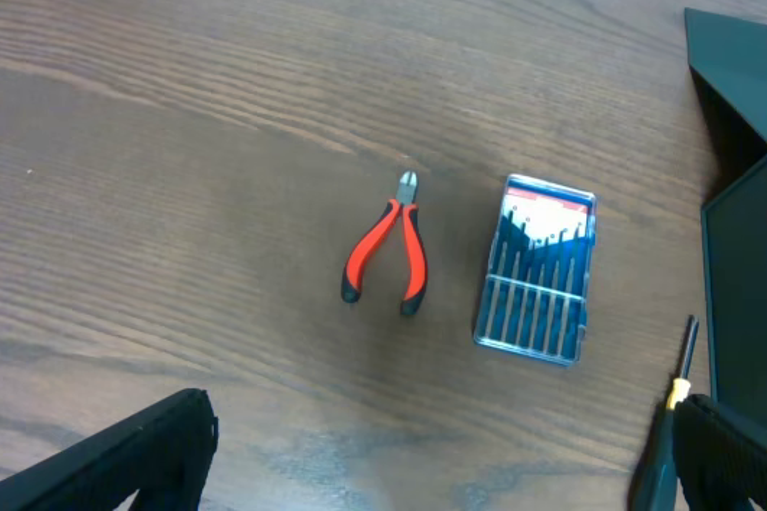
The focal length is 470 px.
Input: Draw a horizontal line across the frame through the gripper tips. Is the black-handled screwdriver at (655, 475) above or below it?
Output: Below
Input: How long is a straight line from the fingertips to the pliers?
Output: About 25.8 cm
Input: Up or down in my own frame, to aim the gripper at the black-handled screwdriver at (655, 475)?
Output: Down
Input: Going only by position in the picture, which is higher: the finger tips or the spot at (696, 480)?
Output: The finger tips
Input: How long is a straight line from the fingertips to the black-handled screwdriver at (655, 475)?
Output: About 25.6 cm
